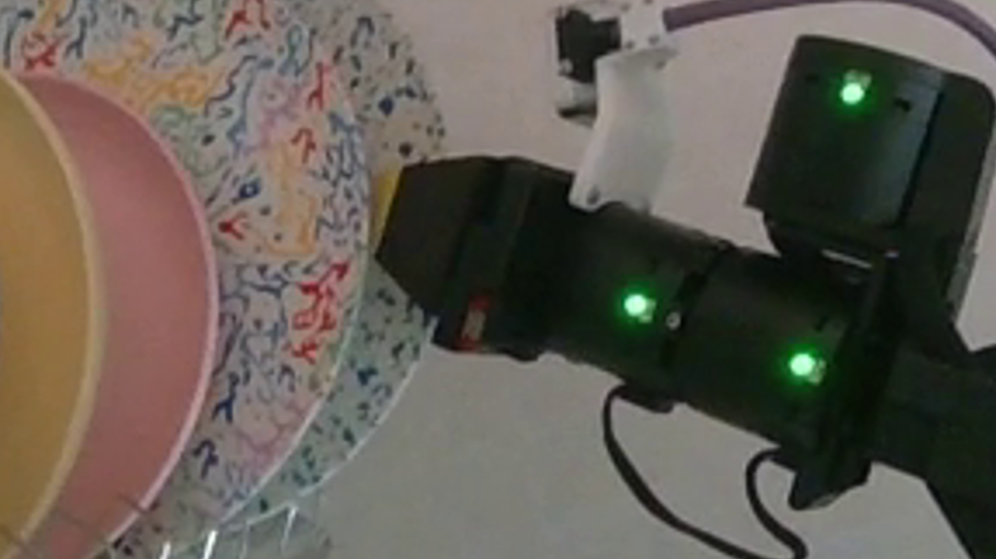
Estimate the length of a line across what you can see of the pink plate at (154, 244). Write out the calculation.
Actual size ~ 15.6 cm
Opposite edges: (98, 545), (125, 109)
Apparent size = sqrt((125 - 98)**2 + (545 - 109)**2) = 437 px
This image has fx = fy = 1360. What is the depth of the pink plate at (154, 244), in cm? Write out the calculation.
Depth = focal length * actual size / apparent size = 1360 * 15.6 / 437 = 48.5 cm
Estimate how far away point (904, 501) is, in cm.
68.0
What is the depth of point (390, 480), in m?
0.779
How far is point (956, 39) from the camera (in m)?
0.694
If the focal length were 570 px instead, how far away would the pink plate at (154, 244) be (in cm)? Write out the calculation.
Depth = focal length * actual size / apparent size = 570 * 15.6 / 437 = 20.3 cm
